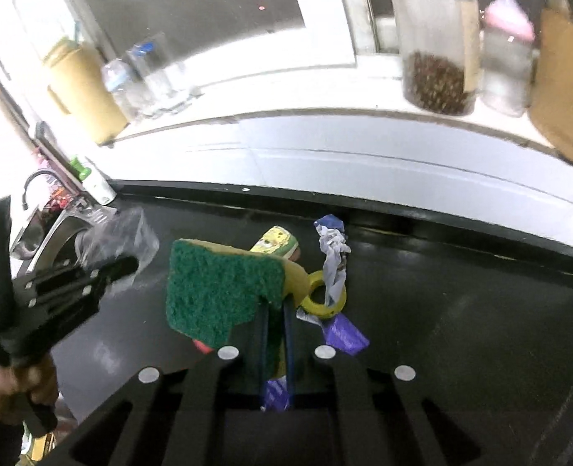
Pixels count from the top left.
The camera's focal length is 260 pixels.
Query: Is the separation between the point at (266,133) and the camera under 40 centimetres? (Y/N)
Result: Y
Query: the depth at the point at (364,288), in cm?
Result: 30 centimetres
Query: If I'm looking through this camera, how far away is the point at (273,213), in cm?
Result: 41 centimetres
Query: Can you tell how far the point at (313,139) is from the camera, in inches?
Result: 11 inches
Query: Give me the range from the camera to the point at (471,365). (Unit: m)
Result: 0.20 metres
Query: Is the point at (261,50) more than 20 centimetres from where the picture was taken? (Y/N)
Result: Y
